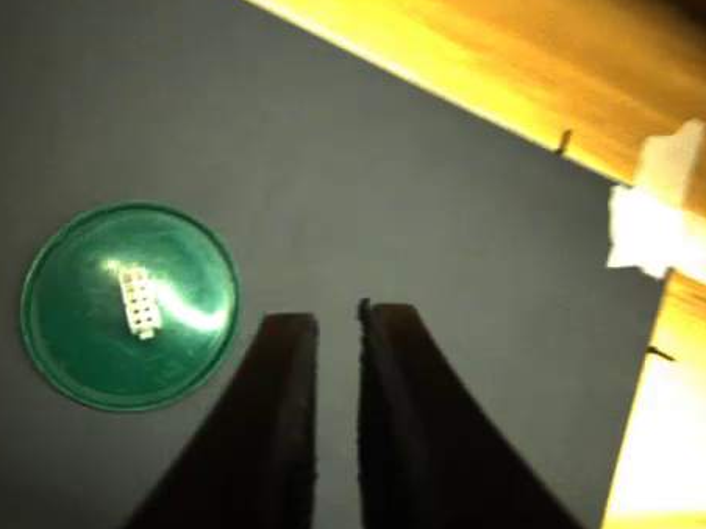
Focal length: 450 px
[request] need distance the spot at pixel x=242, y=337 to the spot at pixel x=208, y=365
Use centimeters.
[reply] 2.9 cm.
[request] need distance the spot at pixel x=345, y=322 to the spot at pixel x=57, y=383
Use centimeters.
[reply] 20.8 cm.
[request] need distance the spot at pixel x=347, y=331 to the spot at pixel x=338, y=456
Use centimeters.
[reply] 8.6 cm.
